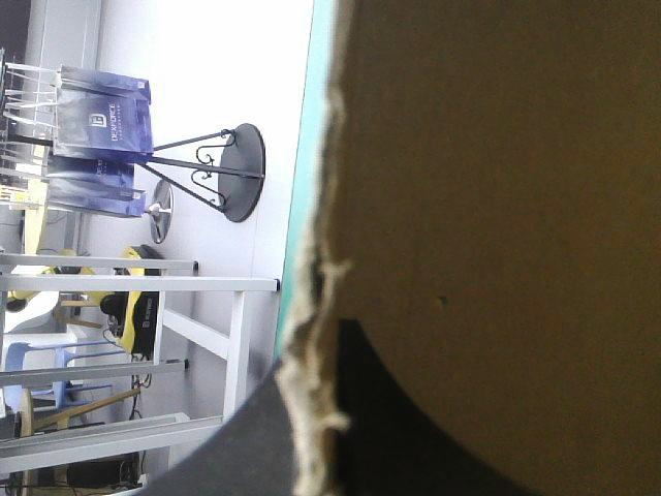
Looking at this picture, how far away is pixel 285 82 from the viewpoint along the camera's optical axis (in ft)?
7.114

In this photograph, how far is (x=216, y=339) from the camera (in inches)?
98.66

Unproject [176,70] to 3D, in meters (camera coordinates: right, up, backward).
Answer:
(-0.953, 0.965, -3.260)

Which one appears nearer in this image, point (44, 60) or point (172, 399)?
point (172, 399)

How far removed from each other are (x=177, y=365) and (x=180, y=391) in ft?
0.485

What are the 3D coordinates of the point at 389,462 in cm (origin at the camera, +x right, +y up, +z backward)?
(0.8, -3.0, -6.5)

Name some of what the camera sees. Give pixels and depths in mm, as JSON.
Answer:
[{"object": "floor", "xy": [207, 84], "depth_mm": 2850}]

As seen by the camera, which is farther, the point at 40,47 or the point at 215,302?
the point at 40,47

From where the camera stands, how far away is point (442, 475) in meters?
0.061

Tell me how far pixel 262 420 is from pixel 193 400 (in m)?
2.954

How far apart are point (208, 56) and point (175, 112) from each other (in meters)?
0.521

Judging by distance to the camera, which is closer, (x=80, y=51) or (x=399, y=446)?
(x=399, y=446)

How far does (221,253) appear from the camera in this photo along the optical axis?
8.393ft

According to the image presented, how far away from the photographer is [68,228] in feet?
13.556

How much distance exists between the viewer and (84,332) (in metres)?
3.714

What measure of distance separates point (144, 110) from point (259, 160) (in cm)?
74.7

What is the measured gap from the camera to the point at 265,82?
231.3 cm

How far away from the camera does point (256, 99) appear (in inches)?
93.21
